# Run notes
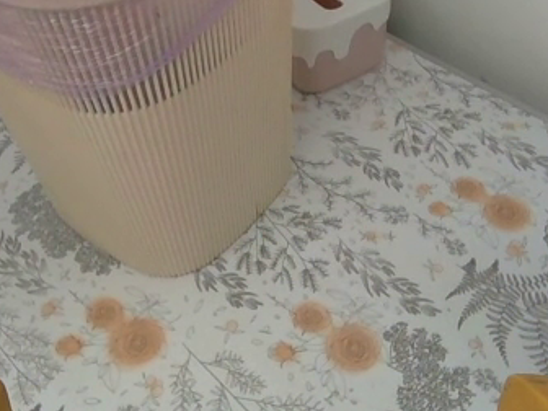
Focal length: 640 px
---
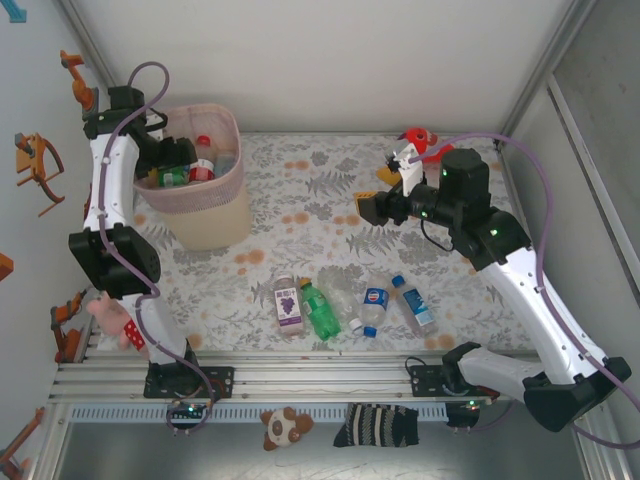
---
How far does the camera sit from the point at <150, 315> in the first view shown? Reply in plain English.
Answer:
53.9 centimetres or so.
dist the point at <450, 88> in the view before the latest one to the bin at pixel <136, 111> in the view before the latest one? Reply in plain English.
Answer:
I'd say 40.9 centimetres.
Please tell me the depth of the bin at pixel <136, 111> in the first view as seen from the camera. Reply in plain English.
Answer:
Somewhere near 41.3 centimetres.
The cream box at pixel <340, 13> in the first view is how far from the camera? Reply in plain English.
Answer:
The cream box at pixel <340, 13> in the first view sits about 66.3 centimetres away.
